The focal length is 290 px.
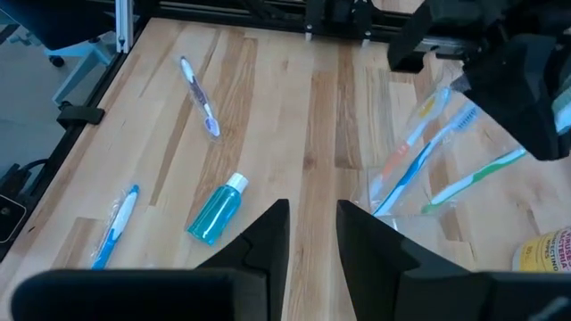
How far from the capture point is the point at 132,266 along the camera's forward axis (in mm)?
322

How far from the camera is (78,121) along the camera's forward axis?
1.362 ft

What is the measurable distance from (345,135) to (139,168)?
0.291m

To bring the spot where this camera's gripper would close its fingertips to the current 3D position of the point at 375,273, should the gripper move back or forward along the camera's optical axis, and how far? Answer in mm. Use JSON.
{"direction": "back", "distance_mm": 39}

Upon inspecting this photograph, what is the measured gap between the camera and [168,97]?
0.451 metres

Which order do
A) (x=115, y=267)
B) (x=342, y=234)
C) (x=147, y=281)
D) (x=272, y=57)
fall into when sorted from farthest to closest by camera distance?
1. (x=272, y=57)
2. (x=115, y=267)
3. (x=342, y=234)
4. (x=147, y=281)

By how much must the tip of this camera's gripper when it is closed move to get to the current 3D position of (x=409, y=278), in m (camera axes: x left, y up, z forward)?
(-0.013, -0.004, -0.054)

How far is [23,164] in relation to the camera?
14.26 inches

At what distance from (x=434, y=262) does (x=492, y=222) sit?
391mm

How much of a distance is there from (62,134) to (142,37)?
228mm

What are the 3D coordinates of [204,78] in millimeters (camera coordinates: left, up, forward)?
(133, 137, 476)

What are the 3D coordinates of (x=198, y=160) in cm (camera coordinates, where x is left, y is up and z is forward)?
(11.9, 0.2, 39.6)

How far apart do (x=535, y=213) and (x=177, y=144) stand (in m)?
0.493

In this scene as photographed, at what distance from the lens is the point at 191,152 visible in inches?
15.82

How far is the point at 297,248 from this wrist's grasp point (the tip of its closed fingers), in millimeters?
246

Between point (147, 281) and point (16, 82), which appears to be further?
point (16, 82)

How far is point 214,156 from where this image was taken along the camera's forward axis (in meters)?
0.400

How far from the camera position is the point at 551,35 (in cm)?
19.1

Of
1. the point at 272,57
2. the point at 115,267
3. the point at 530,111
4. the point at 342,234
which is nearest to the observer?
the point at 342,234

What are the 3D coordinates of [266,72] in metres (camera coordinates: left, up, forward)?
(0.033, 0.151, 0.491)

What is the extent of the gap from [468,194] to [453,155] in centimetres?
6.3

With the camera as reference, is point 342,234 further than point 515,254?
No

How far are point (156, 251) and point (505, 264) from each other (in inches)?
16.18

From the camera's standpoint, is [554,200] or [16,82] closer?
[554,200]

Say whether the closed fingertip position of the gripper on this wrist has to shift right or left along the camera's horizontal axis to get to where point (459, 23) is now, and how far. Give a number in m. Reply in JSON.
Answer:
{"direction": "right", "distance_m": 0.093}

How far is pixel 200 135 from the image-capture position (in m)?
0.418

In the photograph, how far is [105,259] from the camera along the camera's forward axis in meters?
0.319
